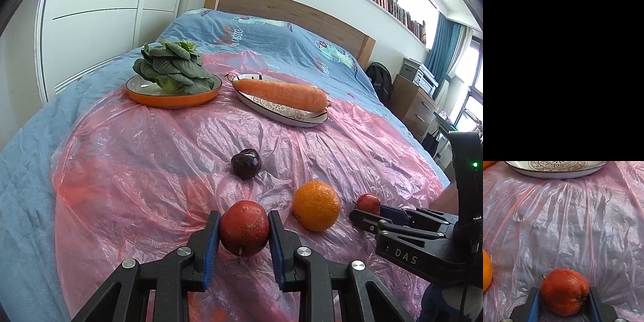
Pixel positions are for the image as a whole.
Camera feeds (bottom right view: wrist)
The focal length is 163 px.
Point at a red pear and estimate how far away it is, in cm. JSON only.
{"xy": [565, 294], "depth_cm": 10.1}
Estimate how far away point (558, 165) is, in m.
0.249
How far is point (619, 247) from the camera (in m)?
0.133
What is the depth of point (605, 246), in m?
0.135
